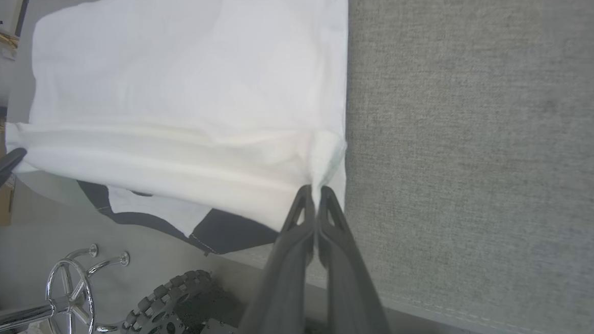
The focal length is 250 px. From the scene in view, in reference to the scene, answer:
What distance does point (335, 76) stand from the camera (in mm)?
136

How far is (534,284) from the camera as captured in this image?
0.354ft

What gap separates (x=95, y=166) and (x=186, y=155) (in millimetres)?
100

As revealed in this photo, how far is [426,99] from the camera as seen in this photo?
0.124 metres

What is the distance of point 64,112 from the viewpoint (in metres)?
0.245

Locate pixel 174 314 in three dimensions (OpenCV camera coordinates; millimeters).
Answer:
(-234, 284, 480)

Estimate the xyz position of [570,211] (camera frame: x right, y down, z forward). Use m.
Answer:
(0.118, 0.019, 0.099)

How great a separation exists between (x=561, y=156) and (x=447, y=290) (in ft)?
0.273

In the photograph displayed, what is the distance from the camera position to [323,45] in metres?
0.138

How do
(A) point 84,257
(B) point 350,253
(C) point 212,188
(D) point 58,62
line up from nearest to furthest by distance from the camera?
(B) point 350,253
(C) point 212,188
(D) point 58,62
(A) point 84,257

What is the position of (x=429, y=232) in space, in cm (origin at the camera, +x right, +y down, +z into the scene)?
(7.0, 3.4, 12.8)

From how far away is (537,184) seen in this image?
104mm

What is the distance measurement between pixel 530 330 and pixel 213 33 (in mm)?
248

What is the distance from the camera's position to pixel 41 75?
0.857 ft

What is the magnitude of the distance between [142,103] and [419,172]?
8.17 inches

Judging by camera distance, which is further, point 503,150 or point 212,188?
point 212,188

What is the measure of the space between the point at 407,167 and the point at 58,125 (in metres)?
0.306

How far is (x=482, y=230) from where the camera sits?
0.116 metres

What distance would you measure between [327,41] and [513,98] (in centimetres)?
9.4

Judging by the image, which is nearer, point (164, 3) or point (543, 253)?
point (543, 253)

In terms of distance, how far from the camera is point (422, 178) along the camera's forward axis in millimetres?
127

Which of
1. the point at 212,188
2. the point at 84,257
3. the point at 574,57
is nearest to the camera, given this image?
the point at 574,57
